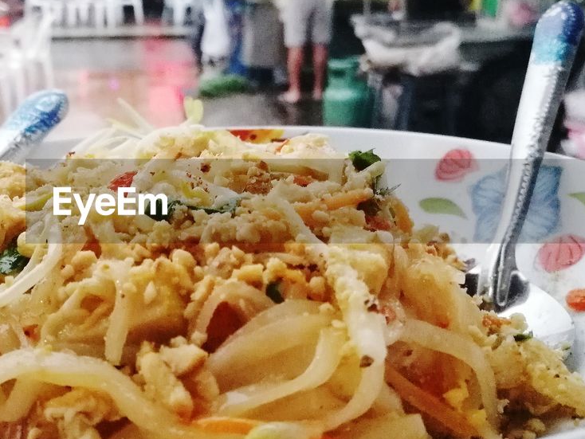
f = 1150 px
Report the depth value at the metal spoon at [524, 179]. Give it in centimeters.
The depth is 31 centimeters.
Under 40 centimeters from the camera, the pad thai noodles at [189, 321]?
yes
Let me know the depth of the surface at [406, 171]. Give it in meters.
It's 0.33 meters away.
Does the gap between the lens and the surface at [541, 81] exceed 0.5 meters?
no
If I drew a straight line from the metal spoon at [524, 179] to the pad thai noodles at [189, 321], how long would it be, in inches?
I get 4 inches.
